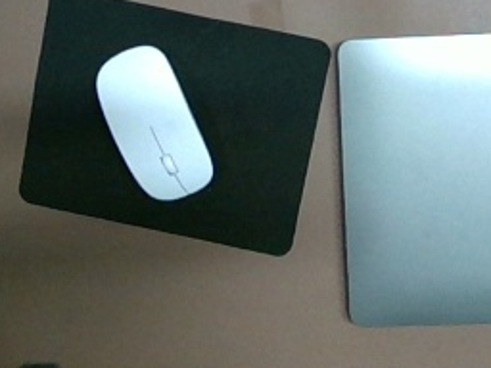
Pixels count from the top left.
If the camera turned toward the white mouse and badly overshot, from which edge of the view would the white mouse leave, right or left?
right
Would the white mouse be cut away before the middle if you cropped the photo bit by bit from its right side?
no
